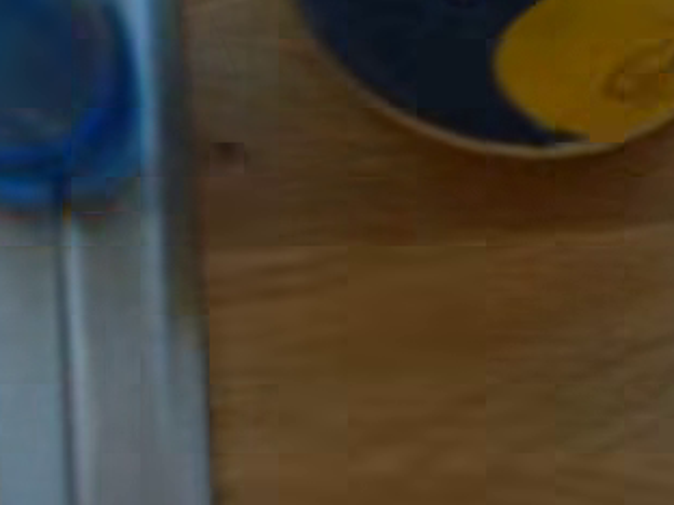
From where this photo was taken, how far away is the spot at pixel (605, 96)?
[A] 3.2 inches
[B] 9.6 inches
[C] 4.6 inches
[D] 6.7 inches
B
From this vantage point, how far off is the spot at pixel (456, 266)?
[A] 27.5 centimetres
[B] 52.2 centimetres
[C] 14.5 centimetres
A
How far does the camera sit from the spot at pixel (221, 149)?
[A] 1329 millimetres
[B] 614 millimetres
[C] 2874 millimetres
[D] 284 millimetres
D
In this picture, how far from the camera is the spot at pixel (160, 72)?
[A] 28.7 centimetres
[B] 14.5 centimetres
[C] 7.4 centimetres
A
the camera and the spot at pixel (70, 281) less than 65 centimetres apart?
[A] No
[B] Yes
B
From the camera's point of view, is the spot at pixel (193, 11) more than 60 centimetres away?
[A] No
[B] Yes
A
